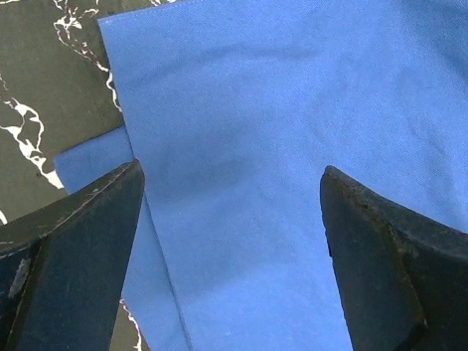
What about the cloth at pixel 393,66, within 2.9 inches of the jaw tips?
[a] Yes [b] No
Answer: [b] No
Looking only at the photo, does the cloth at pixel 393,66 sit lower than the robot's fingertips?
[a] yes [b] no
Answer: [b] no
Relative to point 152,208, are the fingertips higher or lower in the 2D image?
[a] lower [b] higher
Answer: [b] higher
